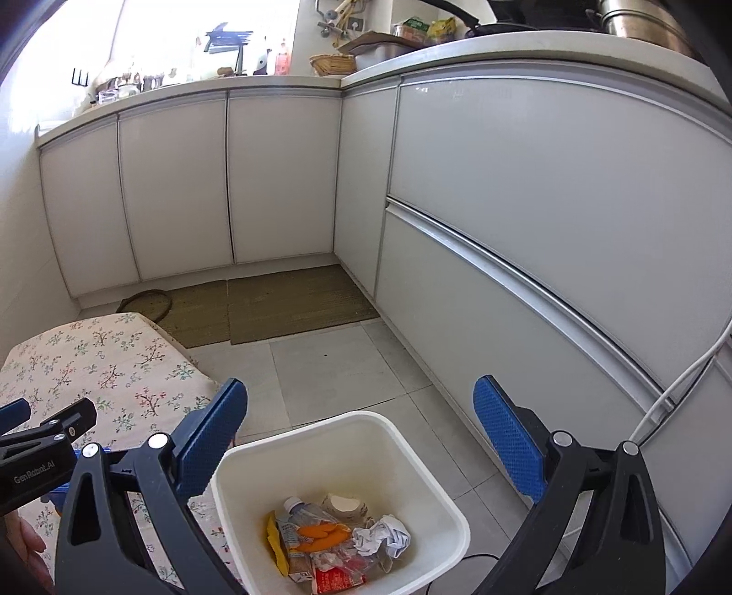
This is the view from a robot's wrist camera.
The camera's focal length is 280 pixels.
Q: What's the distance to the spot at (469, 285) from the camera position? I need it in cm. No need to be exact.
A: about 48 cm
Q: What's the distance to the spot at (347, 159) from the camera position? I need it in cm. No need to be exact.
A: about 86 cm
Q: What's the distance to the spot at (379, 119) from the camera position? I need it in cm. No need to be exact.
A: about 64 cm
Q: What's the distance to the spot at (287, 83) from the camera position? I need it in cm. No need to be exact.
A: about 70 cm
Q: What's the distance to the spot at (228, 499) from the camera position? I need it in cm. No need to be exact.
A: about 23 cm
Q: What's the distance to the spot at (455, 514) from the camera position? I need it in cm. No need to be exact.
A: about 22 cm
